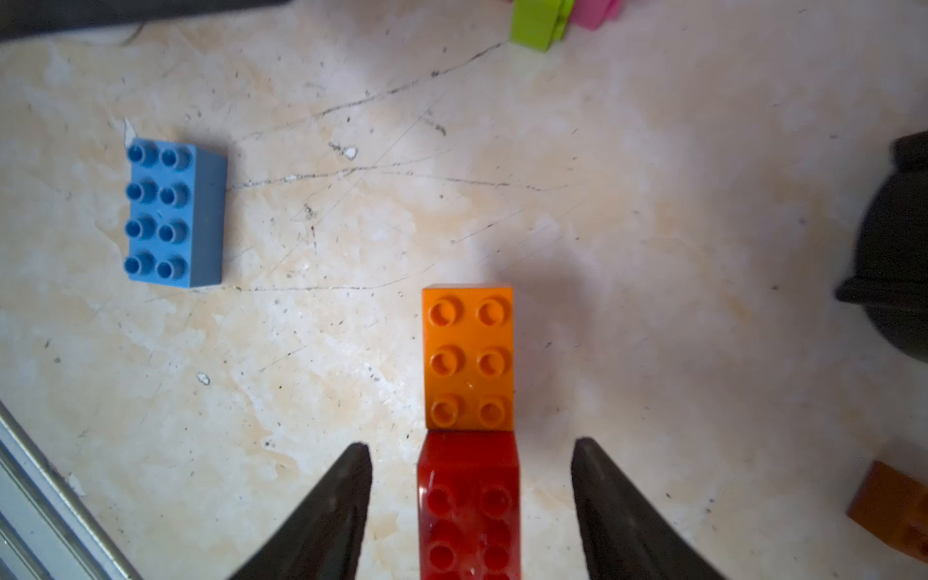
<question>If the arm adds an item to the left end of the row formed by the orange block at pixel <465, 312> and the blue block at pixel <175, 190>, which one does it go next to, the blue block at pixel <175, 190> or the orange block at pixel <465, 312>?
[1] the blue block [2] the orange block</question>
<answer>[1] the blue block</answer>
<question>Of the orange block at pixel <465, 312> and the blue block at pixel <175, 190>, how many sit further left in the photo than the blue block at pixel <175, 190>: none or one?
[1] none [2] one</question>
<answer>[1] none</answer>
<question>Ranking the objects by how close they appear to the image's bottom edge, closest first, does the orange block at pixel <465, 312> rank above the red block at pixel <469, 462>?
[1] no [2] yes</question>
<answer>[1] no</answer>
